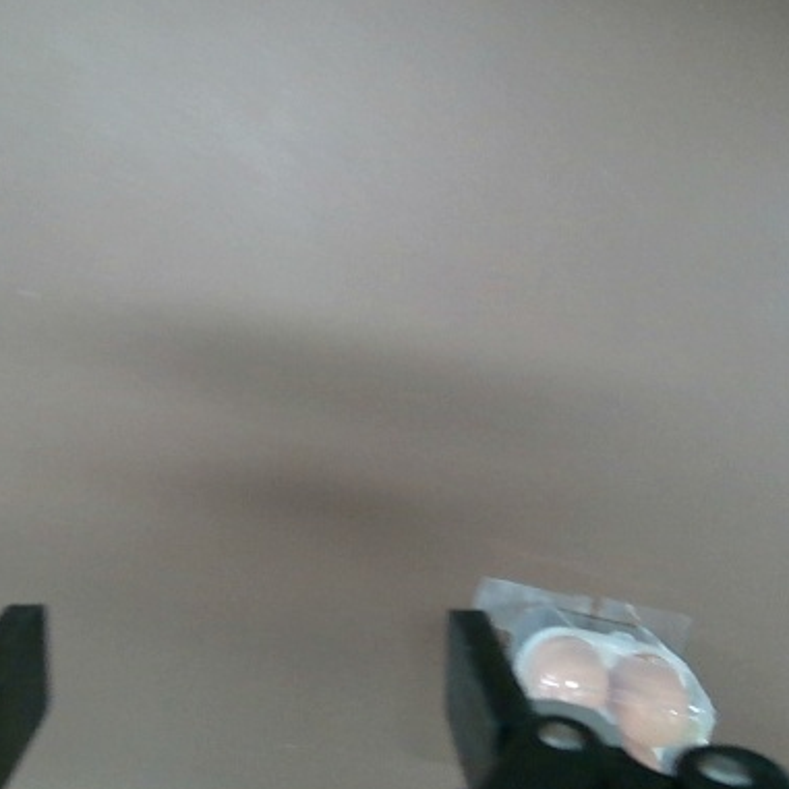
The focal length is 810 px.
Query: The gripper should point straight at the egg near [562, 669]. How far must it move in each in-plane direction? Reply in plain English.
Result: To point right at the egg near [562, 669], I need to shift 15.7 cm to the right and 15.1 cm down.
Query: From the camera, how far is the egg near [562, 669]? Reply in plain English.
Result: From where the picture was taken, the egg near [562, 669] is about 44.6 cm away.
